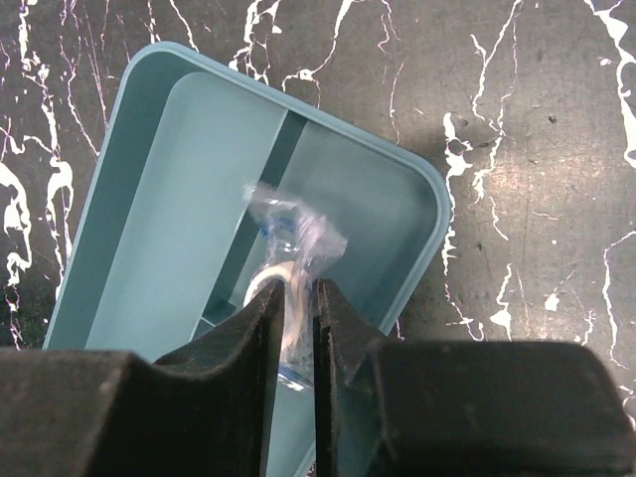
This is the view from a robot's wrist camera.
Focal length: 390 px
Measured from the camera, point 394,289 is 170 millimeters away.
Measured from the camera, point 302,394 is 200 millimeters away.
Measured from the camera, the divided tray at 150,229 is 213 millimeters away.
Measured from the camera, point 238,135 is 191 millimeters away.
